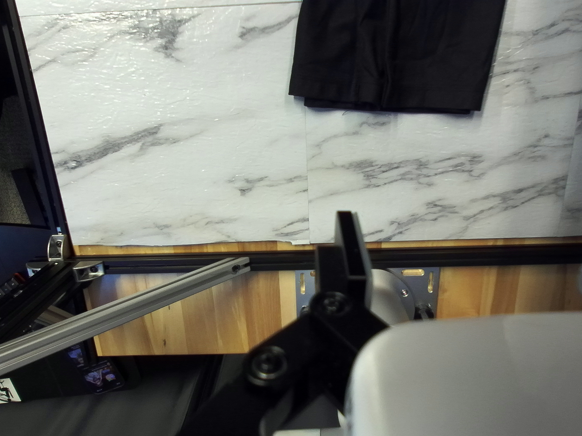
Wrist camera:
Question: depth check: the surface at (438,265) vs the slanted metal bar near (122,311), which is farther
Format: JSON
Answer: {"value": "surface at (438,265)"}

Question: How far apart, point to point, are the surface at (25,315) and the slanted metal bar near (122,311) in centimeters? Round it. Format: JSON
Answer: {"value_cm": 10}

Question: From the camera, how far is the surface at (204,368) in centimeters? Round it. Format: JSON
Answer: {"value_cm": 107}

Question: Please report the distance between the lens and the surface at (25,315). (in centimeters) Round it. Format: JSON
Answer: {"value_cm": 45}

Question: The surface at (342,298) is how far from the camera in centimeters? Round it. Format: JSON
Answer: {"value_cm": 11}

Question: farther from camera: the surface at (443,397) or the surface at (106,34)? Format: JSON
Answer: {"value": "surface at (106,34)"}

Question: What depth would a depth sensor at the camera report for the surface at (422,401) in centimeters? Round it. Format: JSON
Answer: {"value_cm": 7}

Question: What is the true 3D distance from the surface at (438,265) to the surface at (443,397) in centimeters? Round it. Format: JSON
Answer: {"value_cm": 50}

